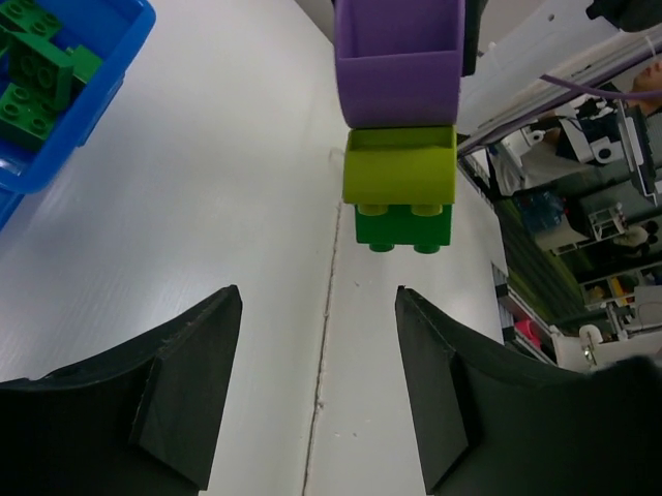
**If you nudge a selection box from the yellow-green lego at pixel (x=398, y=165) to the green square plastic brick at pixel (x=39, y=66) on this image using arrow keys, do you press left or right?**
Left

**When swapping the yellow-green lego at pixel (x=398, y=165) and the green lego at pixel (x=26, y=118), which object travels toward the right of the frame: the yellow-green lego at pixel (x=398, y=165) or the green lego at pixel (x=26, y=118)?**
The green lego

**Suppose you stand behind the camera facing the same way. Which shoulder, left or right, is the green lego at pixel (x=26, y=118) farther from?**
Right

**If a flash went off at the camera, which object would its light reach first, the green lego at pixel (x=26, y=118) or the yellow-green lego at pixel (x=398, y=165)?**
The yellow-green lego

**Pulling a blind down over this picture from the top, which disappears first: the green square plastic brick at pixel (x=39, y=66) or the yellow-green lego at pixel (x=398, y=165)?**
The green square plastic brick

